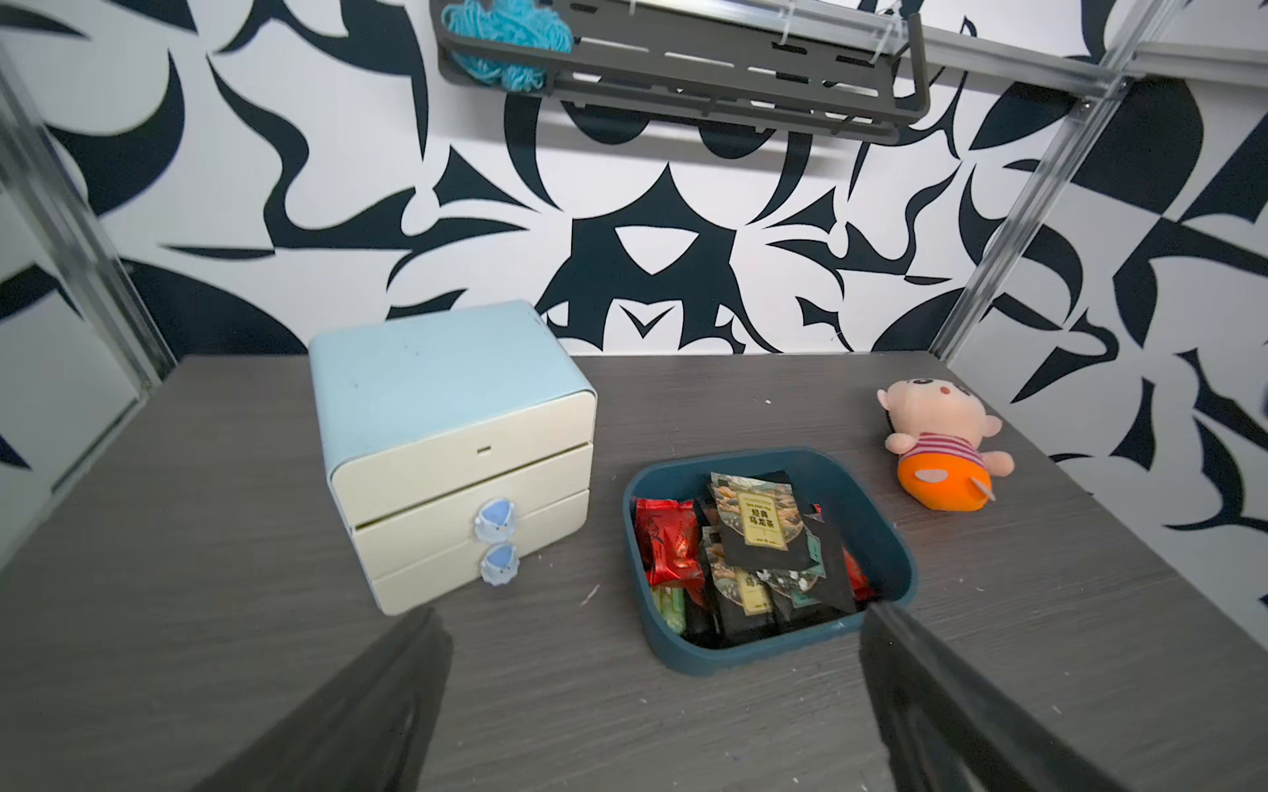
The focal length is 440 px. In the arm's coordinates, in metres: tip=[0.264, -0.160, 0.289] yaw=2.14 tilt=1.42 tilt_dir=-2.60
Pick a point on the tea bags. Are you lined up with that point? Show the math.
Tea bags: at (750, 525)
Where the gripper would land, going straight down: below the picture
Gap right in the picture ≈ 0.129 m
Gap up in the picture ≈ 0.192 m
Picture right, in the arm's axes = (cos(yaw), sin(yaw)) = (cos(2.14), sin(2.14)) = (-0.539, 0.842)
Picture up, in the arm's axes = (-sin(yaw), cos(yaw)) = (-0.842, -0.539)
Move = gap right × picture right + gap up × picture up = 0.129 × (-0.539, 0.842) + 0.192 × (-0.842, -0.539) = (-0.231, 0.005) m
Target = tip + move = (0.264, -0.160) + (-0.231, 0.005) = (0.033, -0.155) m
Length of the move = √((-0.231)² + 0.005²) = 0.231 m
Lined up (within 0.02 m)? 0.231 ≥ 0.02, so no
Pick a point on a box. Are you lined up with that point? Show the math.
Box: at (756, 652)
Where the gripper would land, going straight down: below the picture
Gap right in the picture ≈ 0.117 m
Gap up in the picture ≈ 0.099 m
Picture right, in the arm's axes = (cos(yaw), sin(yaw)) = (cos(2.14), sin(2.14)) = (-0.539, 0.842)
Picture up, in the arm's axes = (-sin(yaw), cos(yaw)) = (-0.842, -0.539)
Move = gap right × picture right + gap up × picture up = 0.117 × (-0.539, 0.842) + 0.099 × (-0.842, -0.539) = (-0.146, 0.045) m
Target = tip + move = (0.264, -0.160) + (-0.146, 0.045) = (0.118, -0.115) m
Length of the move = √((-0.146)² + 0.045²) = 0.153 m
Lined up (within 0.02 m)? 0.153 ≥ 0.02, so no
